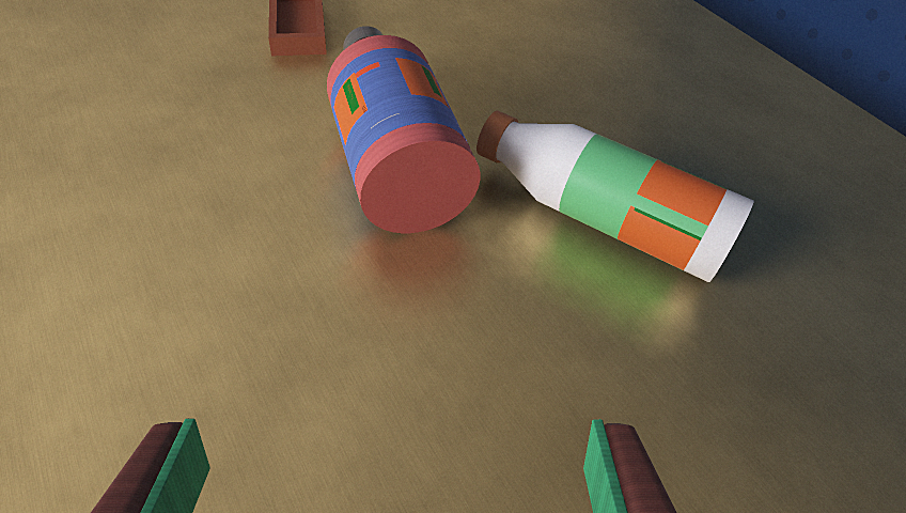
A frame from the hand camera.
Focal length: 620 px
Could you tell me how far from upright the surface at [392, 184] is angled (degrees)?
0°
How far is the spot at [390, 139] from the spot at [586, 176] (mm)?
111 mm
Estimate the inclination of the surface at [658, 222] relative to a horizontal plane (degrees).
64°
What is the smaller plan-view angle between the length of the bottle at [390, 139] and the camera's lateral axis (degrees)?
73°
